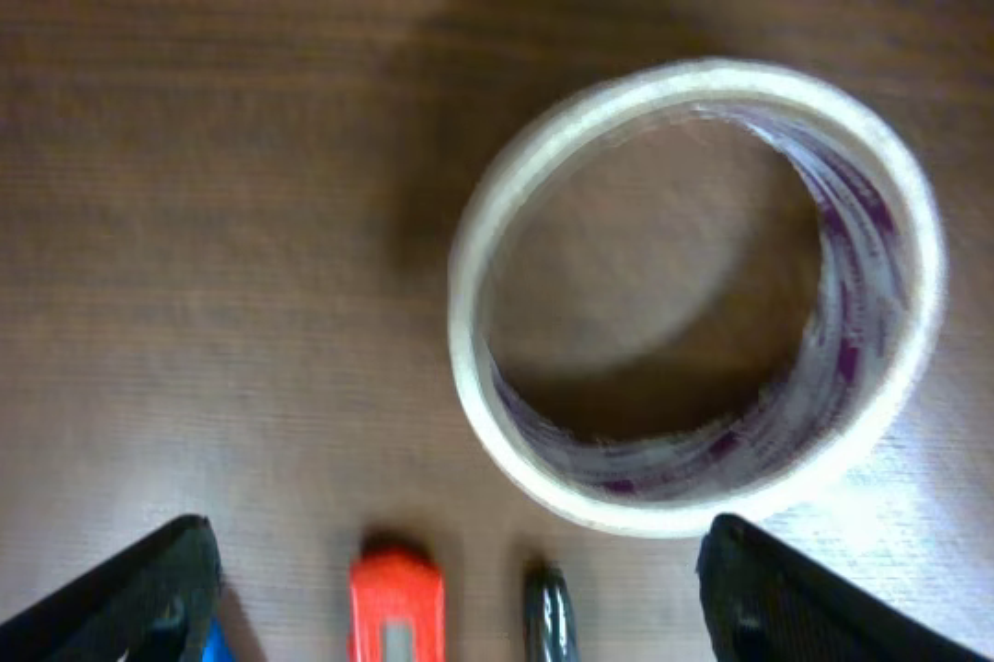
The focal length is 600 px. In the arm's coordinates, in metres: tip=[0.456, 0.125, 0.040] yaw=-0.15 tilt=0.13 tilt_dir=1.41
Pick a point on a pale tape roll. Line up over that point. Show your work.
Pale tape roll: pixel (645, 488)
Going straight down, the gripper lands at: (462, 401)
Gap right in the picture ~ 0.041 m
Gap up in the picture ~ -0.012 m
Picture right, in the arm's axes = (cos(yaw), sin(yaw)) = (cos(-0.15), sin(-0.15)) = (0.989, -0.149)
Picture up, in the arm's axes = (-sin(yaw), cos(yaw)) = (0.149, 0.989)
Move = gap right * picture right + gap up * picture up = 0.041 * (0.989, -0.149) + (-0.012) * (0.149, 0.989) = (0.039, -0.018) m
Target = tip + move = (0.456, 0.125) + (0.039, -0.018) = (0.495, 0.107) m
Length of the move = sqrt(0.039**2 + (-0.018)**2) = 0.043 m
Lined up before the move (within 0.02 m)? 0.043 >= 0.02, so no
